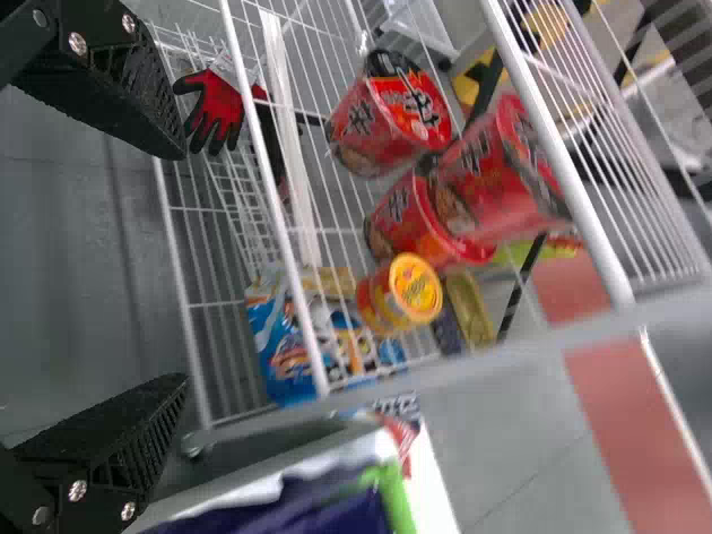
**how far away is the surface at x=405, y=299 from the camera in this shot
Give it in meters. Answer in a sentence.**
The surface at x=405, y=299 sits about 0.455 meters away.

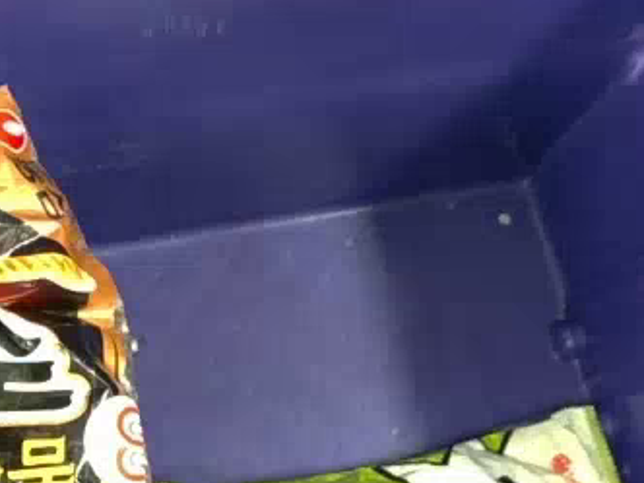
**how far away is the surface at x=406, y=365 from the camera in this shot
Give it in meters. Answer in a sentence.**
The surface at x=406, y=365 sits about 0.278 meters away.

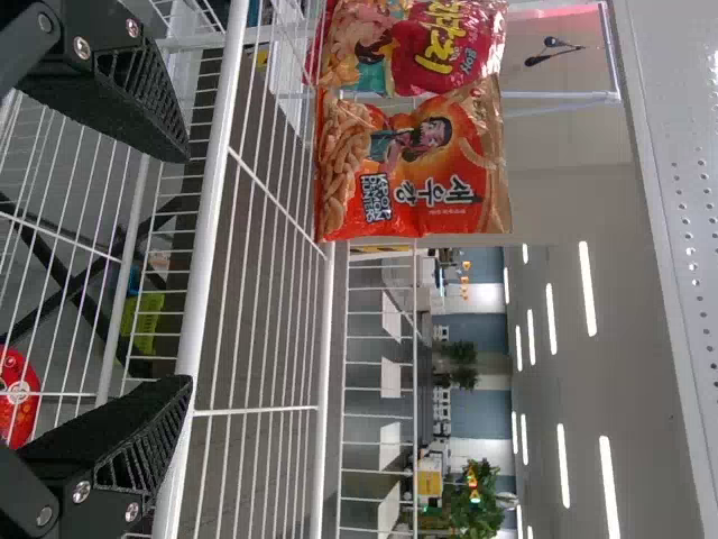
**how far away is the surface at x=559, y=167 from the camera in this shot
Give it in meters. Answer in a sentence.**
The surface at x=559, y=167 sits about 1.510 meters away.

